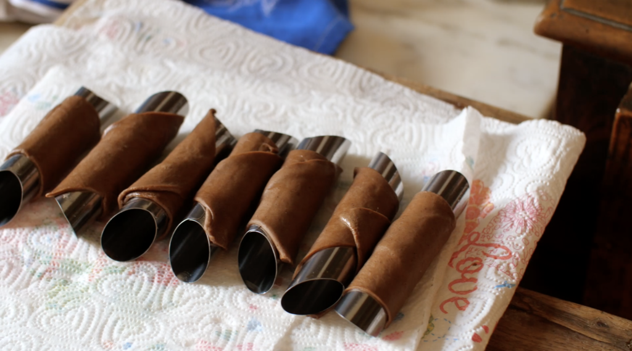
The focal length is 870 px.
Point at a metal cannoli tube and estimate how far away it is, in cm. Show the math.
Pixel: (405, 253)
Edges: (356, 324), (461, 174)
Span in the image = √((461 − 356)² + (324 − 174)²) = 183 px
True span ≈ 11.8 cm
Distance from the camera = focal length × true span / span in the image = 870 × 11.8 / 183 = 56.1 cm
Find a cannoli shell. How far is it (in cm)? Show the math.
Pixel: (121, 156)
Edges: (47, 196), (176, 114)
Span in the image = √((176 − 47)² + (196 − 114)²) = 153 px
True span ≈ 11.1 cm
Distance from the camera = focal length × true span / span in the image = 870 × 11.1 / 153 = 63.1 cm
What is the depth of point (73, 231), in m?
0.612
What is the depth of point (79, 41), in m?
0.794
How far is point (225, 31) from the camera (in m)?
0.833
